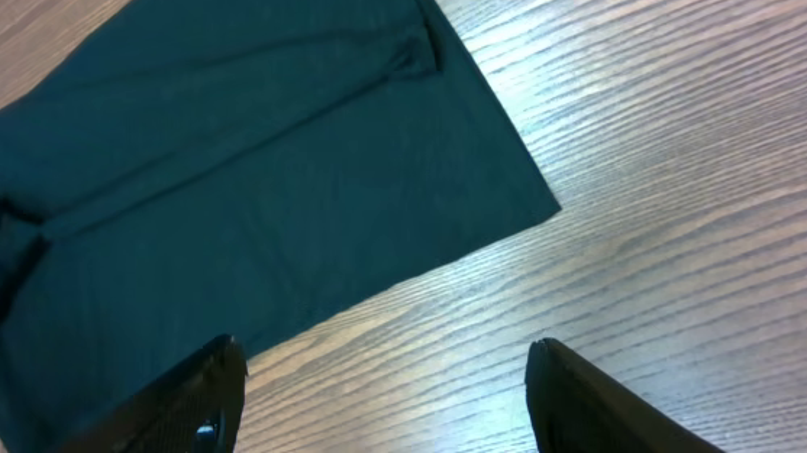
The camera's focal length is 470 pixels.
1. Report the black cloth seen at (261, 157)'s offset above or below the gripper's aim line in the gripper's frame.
Down: 2.4 inches.
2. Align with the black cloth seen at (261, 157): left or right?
Left.
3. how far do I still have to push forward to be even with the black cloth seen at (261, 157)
11.0 inches.
